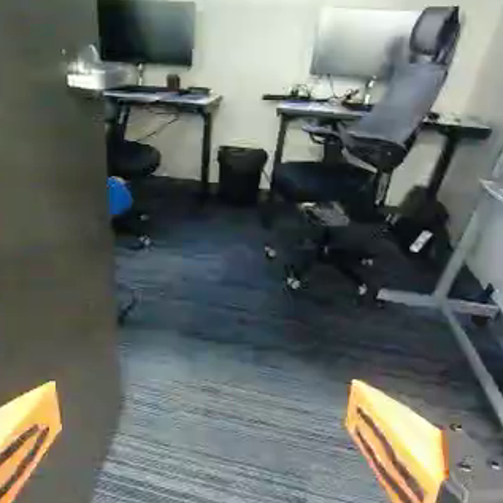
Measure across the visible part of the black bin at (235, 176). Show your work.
Physical span ≈ 31.6 cm
Edges: (219, 176), (261, 176)
Apparent span = 261 - 219 = 42 px
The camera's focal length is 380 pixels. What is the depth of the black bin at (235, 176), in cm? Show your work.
Distance from the camera = focal length · physical span / apparent span = 380 · 31.6 / 42 = 285.9 cm
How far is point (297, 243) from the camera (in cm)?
244.9
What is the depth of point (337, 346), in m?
1.63
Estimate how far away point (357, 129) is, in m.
1.92
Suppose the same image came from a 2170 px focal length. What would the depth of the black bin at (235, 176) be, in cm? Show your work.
Distance from the camera = focal length · physical span / apparent span = 2170 · 31.6 / 42 = 1632.7 cm
